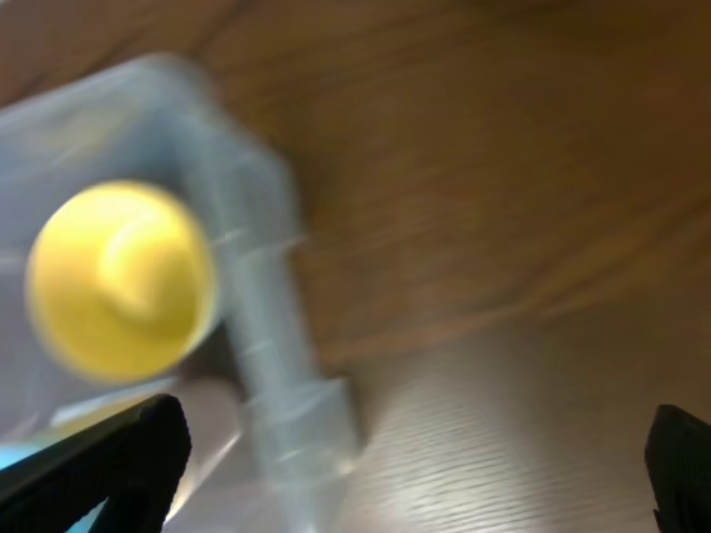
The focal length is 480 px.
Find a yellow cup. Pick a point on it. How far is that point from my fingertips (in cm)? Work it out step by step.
Where the fingertips would meet: pixel (409, 441), depth ≈ 9.5 cm
Yellow cup: pixel (120, 268), depth ≈ 32.1 cm
Forward = object depth - fingertip depth = 32.1 - 9.5 = 22.6 cm
Right of the fingertips ≈ -19.5 cm
Down from the fingertips ≈ -3.2 cm
Total distance = √(forward² + right² + down²) = √(22.6² + (-19.5)² + (-3.2)²) = 30.0 cm
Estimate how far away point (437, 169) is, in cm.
32.7
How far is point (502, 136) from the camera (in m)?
0.319
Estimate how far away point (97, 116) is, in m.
0.362
